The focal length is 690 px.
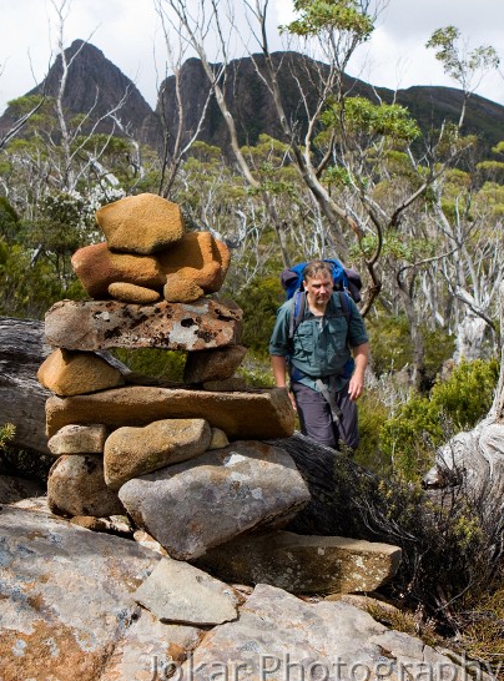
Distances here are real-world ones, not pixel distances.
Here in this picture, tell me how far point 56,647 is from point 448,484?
2.66 metres

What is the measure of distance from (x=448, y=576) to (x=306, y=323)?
1651mm

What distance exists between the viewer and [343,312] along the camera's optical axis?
421cm

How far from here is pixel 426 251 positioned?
12.2m

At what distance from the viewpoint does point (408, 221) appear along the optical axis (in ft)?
73.9

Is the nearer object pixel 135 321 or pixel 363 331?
pixel 135 321

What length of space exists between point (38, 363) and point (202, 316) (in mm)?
1592

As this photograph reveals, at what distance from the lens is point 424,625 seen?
2.83m

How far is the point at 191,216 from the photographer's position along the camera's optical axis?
74.9ft

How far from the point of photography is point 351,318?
4.25m

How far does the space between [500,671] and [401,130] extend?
28.6 feet

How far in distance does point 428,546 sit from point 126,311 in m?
1.82

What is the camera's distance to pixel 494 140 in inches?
2563

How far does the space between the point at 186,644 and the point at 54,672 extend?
0.46 metres

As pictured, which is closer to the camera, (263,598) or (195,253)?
(263,598)

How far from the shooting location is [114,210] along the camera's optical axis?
333 cm

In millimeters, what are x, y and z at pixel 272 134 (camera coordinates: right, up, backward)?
(2000, 20059, -67333)

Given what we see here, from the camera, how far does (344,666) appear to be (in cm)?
242

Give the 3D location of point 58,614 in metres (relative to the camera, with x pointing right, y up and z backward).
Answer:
(-0.71, -1.00, -2.50)

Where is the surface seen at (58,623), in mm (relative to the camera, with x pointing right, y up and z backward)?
(-697, -1015, -2462)

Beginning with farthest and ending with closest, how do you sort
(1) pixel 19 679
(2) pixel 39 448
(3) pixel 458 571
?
(2) pixel 39 448, (3) pixel 458 571, (1) pixel 19 679

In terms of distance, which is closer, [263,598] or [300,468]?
[263,598]

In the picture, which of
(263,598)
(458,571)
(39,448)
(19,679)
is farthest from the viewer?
(39,448)
